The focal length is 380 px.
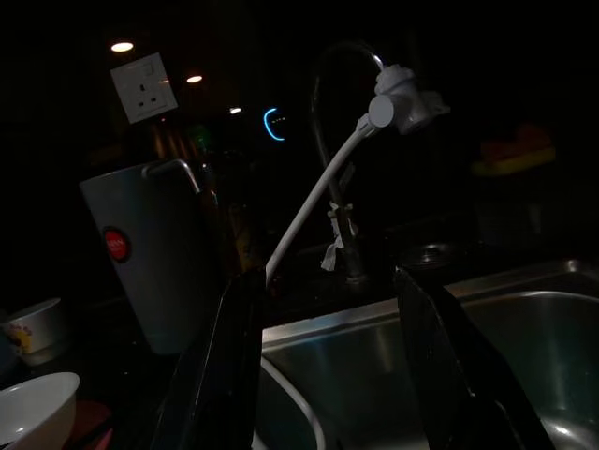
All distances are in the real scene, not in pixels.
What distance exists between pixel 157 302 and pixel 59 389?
0.431 ft

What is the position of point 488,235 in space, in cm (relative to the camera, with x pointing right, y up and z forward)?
(25.1, -1.9, 50.0)

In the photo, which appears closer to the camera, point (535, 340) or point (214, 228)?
point (535, 340)

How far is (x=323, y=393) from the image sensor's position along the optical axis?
0.463 m

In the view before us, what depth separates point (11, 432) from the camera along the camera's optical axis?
35.7 centimetres

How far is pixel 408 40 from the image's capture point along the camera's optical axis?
1.659 feet

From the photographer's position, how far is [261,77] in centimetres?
53.6

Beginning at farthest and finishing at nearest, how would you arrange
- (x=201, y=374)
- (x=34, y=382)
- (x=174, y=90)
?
(x=174, y=90)
(x=34, y=382)
(x=201, y=374)

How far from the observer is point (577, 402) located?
404 millimetres

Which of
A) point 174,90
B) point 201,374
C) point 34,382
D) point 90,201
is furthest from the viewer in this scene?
point 174,90

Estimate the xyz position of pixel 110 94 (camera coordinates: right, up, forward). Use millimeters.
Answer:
(-284, 191, 560)

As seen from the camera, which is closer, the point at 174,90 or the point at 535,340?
the point at 535,340

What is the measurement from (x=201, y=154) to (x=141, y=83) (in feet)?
0.505

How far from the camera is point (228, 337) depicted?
74mm

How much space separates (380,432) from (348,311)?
0.498 ft

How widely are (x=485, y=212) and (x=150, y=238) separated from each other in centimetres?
42.5

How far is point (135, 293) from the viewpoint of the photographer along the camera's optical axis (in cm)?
46.5

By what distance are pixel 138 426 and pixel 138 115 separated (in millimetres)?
416

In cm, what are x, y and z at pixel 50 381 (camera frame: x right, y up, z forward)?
(-24.6, -15.6, 36.7)

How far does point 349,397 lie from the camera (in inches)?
18.16

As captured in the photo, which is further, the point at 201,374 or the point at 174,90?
the point at 174,90

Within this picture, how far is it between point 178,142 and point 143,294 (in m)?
0.226

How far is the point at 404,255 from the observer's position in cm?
53.8
